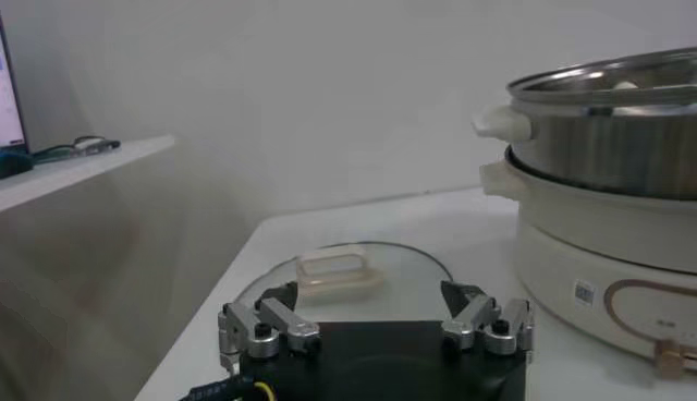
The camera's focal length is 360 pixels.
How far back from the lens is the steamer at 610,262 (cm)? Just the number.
28.2
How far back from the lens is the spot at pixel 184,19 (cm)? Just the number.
64.5
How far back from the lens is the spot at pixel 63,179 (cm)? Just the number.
39.9
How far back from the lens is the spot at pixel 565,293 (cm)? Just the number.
32.3
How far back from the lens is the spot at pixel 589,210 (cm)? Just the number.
28.0
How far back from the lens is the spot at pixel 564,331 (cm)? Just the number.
33.8
